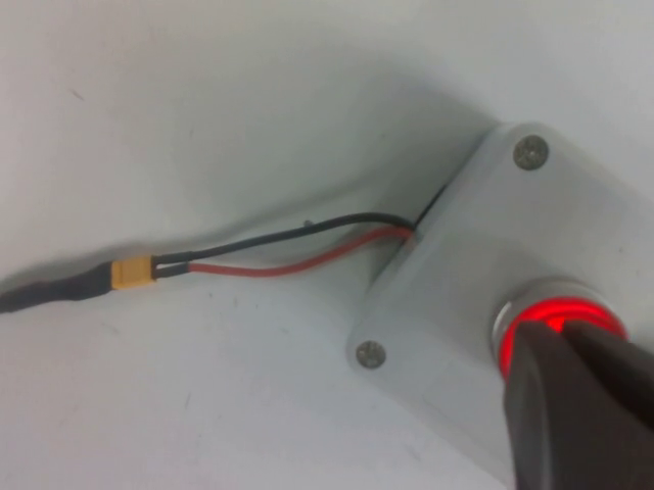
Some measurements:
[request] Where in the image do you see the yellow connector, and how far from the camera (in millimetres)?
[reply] (x=133, y=274), 228 millimeters
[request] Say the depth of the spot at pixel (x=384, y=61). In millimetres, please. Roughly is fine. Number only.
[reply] 205
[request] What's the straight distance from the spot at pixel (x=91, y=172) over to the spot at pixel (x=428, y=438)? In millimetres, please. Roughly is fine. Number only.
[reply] 158
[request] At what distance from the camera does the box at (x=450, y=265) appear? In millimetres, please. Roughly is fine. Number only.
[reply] 145
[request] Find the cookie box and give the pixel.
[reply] Can't see any cookie box
